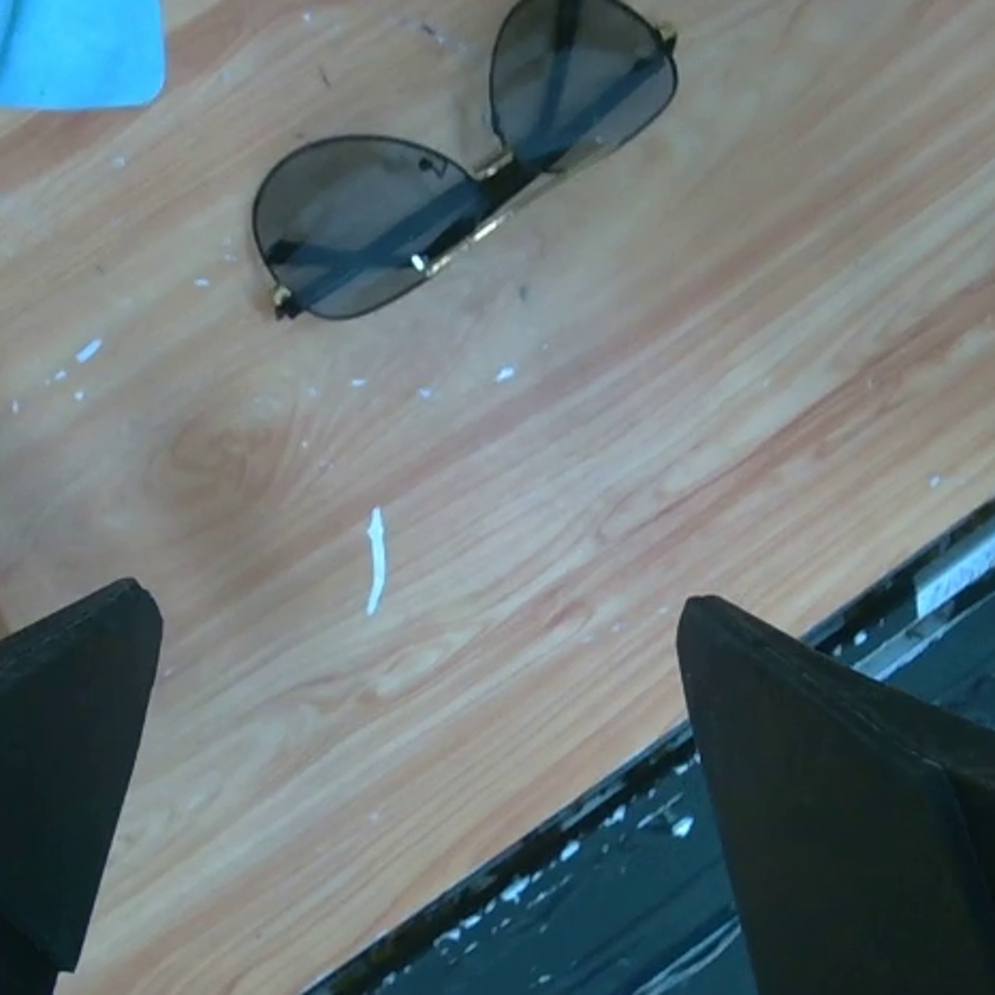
Prompt: If the gripper moves 9 inches in the direction it points, is it still short of the light blue cloth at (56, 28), or not? True or false?
Response: False

Prompt: Looking at the gripper, is the light blue cloth off to its left or its right?
Response: left

